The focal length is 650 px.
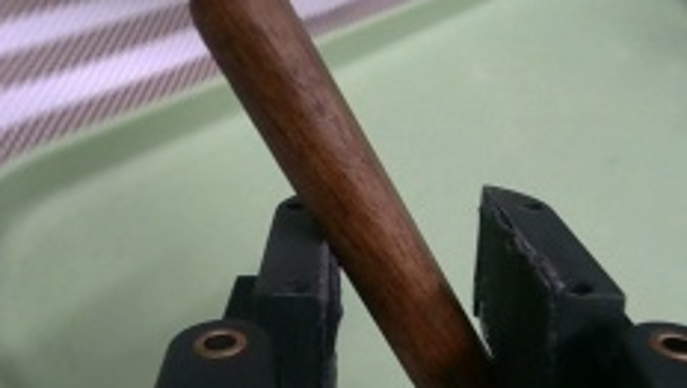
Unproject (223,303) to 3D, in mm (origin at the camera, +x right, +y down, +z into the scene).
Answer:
(-28, 26, 153)

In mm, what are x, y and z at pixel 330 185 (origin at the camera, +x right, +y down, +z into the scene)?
(-2, -1, 83)

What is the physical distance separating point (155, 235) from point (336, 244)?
0.084 m

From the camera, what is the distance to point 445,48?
245mm

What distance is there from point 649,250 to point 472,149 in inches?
2.88

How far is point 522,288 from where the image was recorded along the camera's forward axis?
0.082 metres

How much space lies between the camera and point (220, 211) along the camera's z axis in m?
0.167

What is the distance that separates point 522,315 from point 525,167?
0.491 feet

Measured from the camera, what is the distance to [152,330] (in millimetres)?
144

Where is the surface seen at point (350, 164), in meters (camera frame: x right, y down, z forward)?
(0.001, -0.004, 0.083)

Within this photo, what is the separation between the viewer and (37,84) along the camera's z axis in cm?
17.1

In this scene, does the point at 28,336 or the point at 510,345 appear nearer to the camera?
the point at 510,345

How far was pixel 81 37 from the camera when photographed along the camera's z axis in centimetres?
18.6

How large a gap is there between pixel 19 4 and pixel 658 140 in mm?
241

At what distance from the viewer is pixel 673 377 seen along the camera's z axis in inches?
2.49

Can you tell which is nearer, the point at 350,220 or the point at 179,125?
the point at 350,220

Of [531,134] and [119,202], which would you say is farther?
[531,134]

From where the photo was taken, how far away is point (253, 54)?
0.081 m

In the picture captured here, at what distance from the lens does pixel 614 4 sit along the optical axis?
0.322m

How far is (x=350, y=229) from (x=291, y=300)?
1.5cm

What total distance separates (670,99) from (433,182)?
0.153 metres

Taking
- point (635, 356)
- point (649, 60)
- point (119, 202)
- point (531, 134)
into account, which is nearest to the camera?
point (635, 356)

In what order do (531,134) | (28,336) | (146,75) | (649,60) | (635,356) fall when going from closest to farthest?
(635,356) < (28,336) < (146,75) < (531,134) < (649,60)
